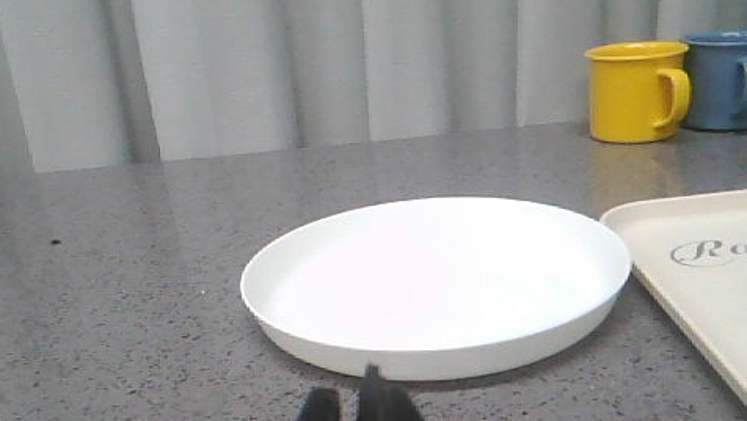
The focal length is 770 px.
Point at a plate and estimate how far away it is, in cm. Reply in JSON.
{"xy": [440, 278], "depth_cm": 40.0}
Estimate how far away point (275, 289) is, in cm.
39.1
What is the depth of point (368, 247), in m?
0.442
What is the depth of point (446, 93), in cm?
69.8
